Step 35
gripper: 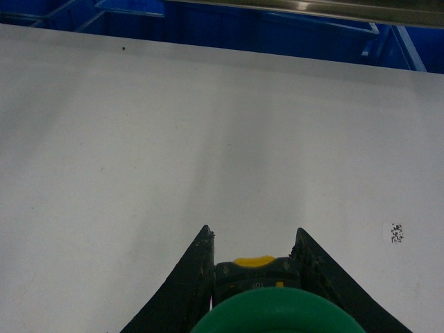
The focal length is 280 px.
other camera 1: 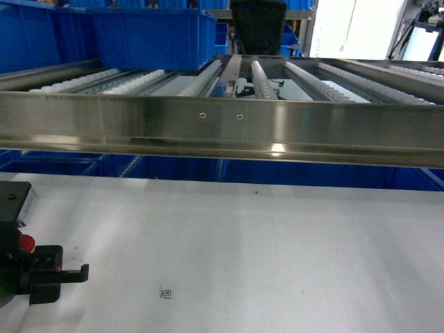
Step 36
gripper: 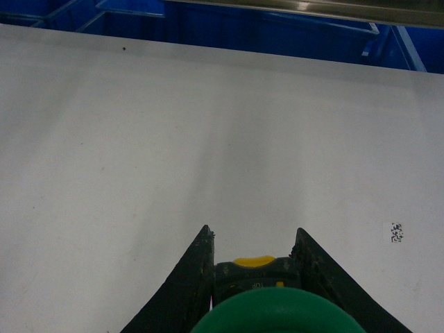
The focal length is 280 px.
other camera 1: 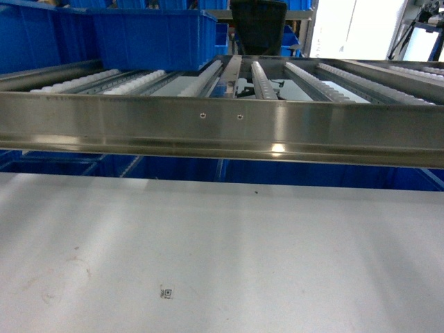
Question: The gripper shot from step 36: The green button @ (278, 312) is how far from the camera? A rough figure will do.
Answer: 0.06 m

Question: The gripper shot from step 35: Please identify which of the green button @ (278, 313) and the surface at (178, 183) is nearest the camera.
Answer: The green button @ (278, 313)

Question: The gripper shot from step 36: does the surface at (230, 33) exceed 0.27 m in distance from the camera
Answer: Yes

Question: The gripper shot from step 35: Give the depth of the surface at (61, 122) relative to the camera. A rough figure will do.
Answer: 0.31 m

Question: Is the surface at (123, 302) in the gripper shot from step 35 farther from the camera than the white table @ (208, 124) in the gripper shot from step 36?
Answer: No

